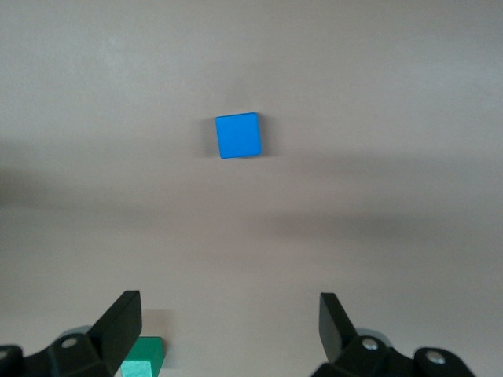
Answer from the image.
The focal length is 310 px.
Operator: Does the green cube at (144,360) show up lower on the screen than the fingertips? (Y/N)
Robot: Y.
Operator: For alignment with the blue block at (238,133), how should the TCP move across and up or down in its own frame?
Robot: 5 mm left, 102 mm up.
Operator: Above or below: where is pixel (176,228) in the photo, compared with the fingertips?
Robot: Above.
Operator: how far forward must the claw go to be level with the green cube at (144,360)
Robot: 266 mm.
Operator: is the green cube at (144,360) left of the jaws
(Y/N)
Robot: Y.
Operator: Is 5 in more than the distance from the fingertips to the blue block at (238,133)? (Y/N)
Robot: N.
